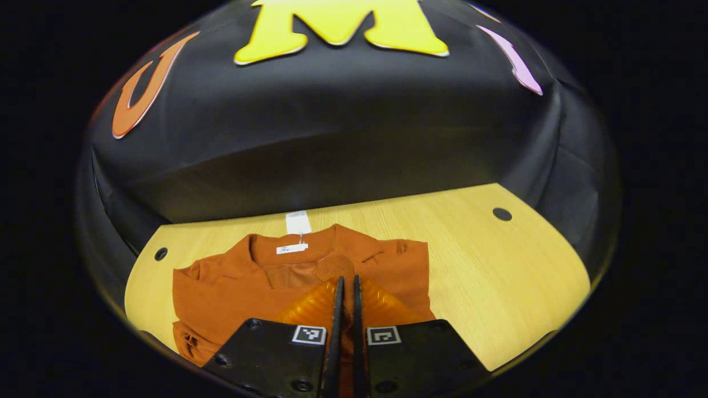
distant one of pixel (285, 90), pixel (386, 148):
pixel (386, 148)
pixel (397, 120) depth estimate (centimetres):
28.5
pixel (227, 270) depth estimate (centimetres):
19.9
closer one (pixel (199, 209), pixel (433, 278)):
pixel (433, 278)
